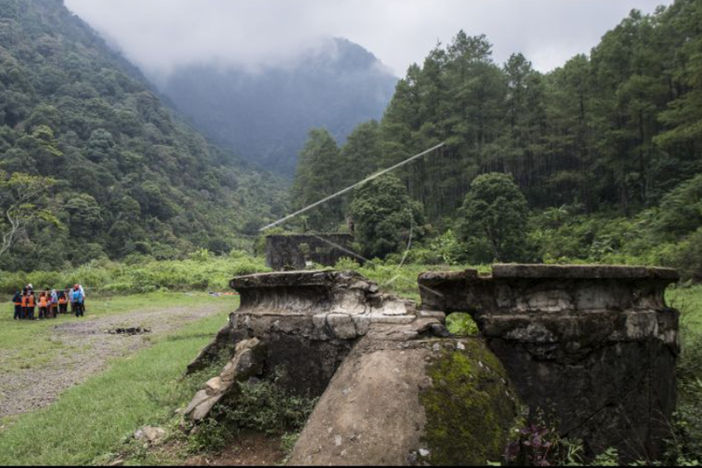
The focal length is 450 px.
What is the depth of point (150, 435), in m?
4.080
